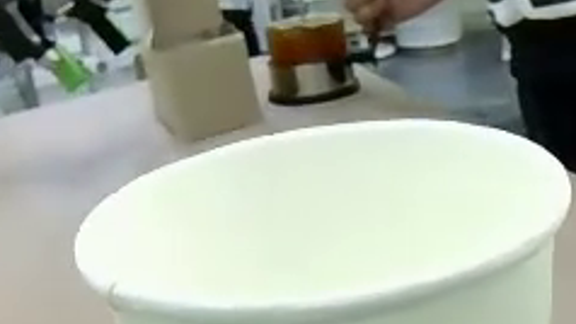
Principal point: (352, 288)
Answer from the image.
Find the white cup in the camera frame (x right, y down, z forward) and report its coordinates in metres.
(0.005, 0.003, 0.120)

